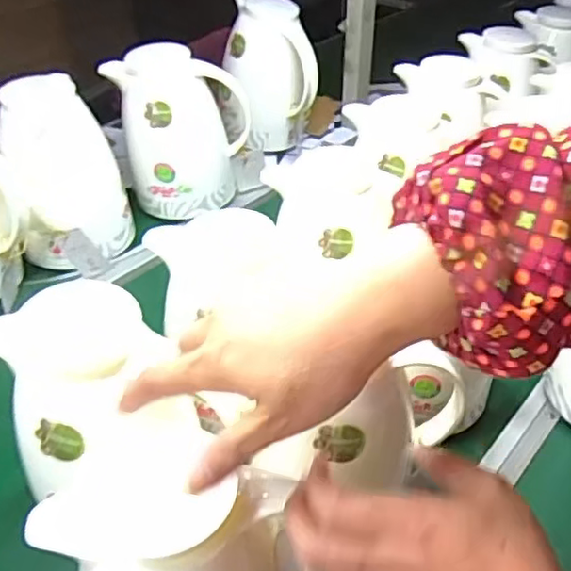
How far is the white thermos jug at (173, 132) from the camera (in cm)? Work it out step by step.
Edge pixels: (157, 42), (209, 211)
Physical span ~ 25.6 cm
Span in the image = sqrt((209 - 157)**2 + (211 - 42)**2) = 177 px
Focal length ~ 620 px
Depth = focal length * physical span / span in the image = 620 * 25.6 / 177 = 89.7 cm
